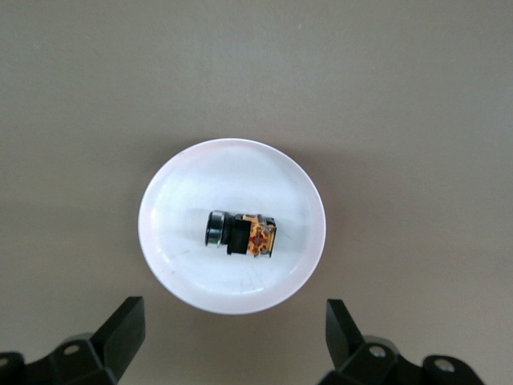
The plate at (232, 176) left of the gripper?
Answer:
Yes.
How far does the plate lie from the point of view of this shot? Measure in m.
Answer:
~0.311 m.
Find how much the plate is above or below the end effector axis, per the wrist camera. Measure in m.
Answer:
Up by 0.060 m.
